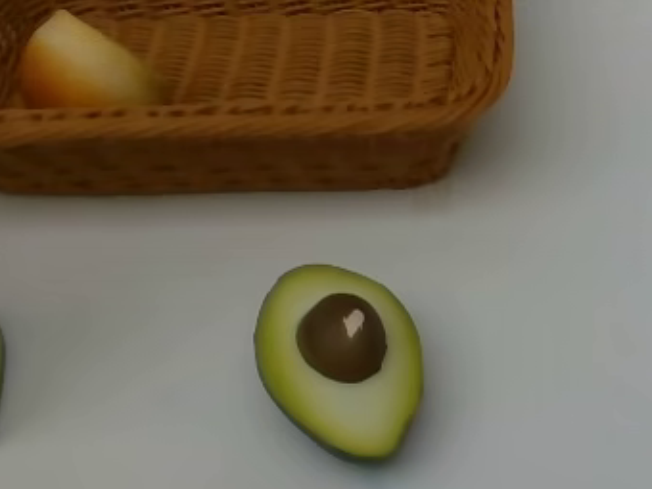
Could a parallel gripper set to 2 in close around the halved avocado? No
